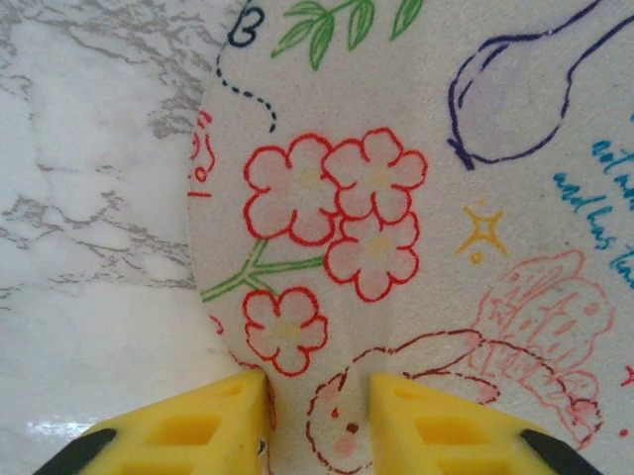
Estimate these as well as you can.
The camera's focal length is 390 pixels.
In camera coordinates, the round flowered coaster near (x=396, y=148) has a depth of 8 centimeters.
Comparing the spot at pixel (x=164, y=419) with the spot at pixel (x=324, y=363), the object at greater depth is the spot at pixel (x=324, y=363).
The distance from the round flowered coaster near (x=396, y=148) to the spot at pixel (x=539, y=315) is 5 centimeters.
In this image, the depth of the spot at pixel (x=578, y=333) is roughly 9 centimeters.
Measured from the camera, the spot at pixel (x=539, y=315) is 9 centimeters away.
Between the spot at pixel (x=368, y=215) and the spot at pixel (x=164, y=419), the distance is 5 centimeters.
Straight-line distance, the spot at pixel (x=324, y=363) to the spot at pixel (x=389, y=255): 3 centimeters.
